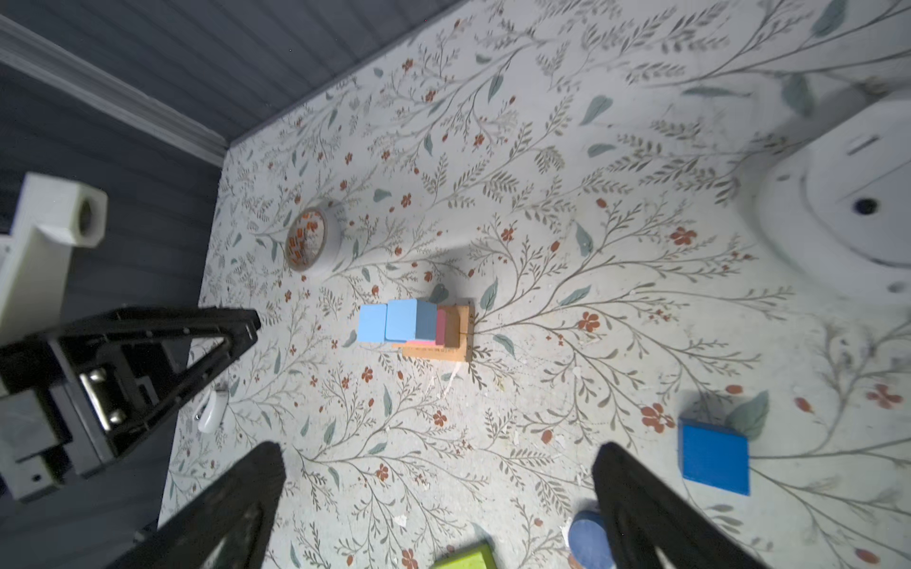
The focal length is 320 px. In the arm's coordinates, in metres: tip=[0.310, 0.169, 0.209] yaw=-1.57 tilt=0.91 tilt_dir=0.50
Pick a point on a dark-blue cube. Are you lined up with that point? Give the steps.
Dark-blue cube: pixel (713, 453)
Going straight down, the gripper lands at: (565, 410)
Offset right in the image: about 0.085 m
Offset up in the image: about -0.017 m
Image right, in the arm's axes = (cos(yaw), sin(yaw)) = (cos(-1.57), sin(-1.57)) = (0.001, -1.000)
Image up, in the arm's axes = (-sin(yaw), cos(yaw)) = (1.000, 0.001)
Move = offset right * image right + offset up * image up = 0.085 * (0.001, -1.000) + (-0.017) * (1.000, 0.001) = (-0.017, -0.085) m
New position = tip + move = (0.310, 0.169) + (-0.017, -0.085) = (0.293, 0.084) m
Length of the move = sqrt((-0.017)^2 + (-0.085)^2) = 0.087 m
Lined up (within 0.02 m)? 0.087 >= 0.02, so no
